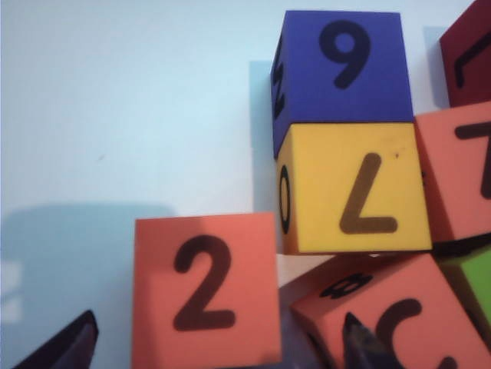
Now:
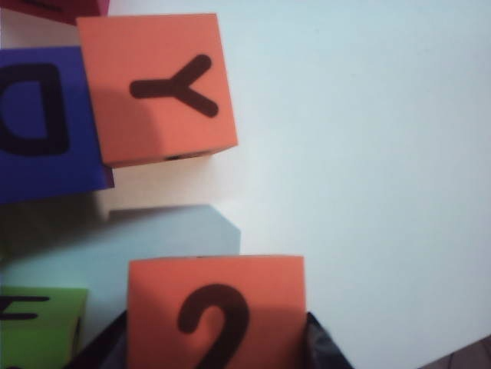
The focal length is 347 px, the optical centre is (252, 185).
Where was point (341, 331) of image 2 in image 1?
out of view
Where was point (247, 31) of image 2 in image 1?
out of view
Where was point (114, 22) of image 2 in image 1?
out of view
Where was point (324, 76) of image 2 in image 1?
out of view
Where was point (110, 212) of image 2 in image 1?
out of view
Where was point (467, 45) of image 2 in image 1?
out of view
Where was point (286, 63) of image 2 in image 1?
out of view
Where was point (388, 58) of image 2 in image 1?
out of view
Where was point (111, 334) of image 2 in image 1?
on the gripper
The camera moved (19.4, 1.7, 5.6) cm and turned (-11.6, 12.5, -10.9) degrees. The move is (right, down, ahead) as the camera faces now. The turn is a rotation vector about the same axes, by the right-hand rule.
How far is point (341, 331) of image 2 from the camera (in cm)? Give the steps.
In image 1: out of view, so can't triangulate
Depth ≈ 20.8 cm
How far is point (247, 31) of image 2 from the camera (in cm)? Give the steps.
In image 1: out of view, so can't triangulate
Depth ≈ 18.9 cm
